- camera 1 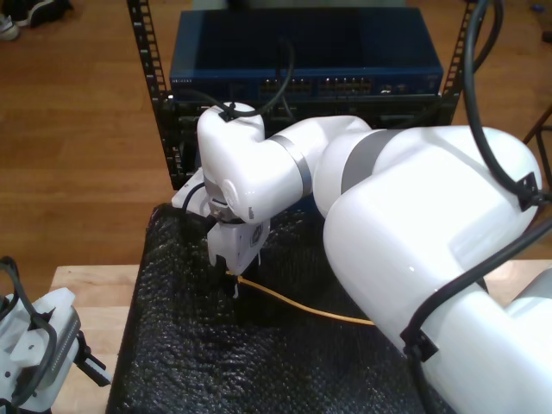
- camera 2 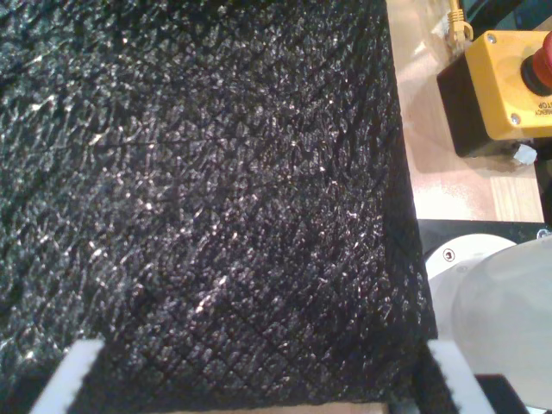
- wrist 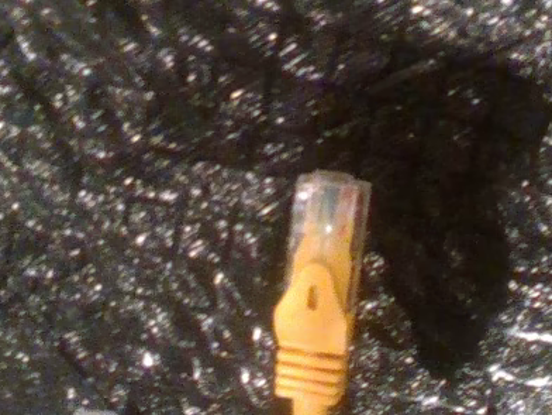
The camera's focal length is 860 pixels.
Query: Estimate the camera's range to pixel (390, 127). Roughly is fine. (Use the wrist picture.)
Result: Measured from the camera, pixel (390, 127) is 5 inches away.
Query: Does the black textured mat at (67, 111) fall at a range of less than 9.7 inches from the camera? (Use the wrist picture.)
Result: yes
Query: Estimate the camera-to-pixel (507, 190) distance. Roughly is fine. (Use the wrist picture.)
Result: Pixel (507, 190) is at a depth of 5 inches.
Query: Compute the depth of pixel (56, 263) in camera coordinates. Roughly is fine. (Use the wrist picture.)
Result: From where the picture was taken, pixel (56, 263) is about 6 inches away.
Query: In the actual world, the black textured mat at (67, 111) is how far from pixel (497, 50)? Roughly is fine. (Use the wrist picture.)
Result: From the black textured mat at (67, 111) to pixel (497, 50) it is 3 inches.
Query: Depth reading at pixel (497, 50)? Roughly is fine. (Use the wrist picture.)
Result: Pixel (497, 50) lies at roughly 5 inches from the camera.
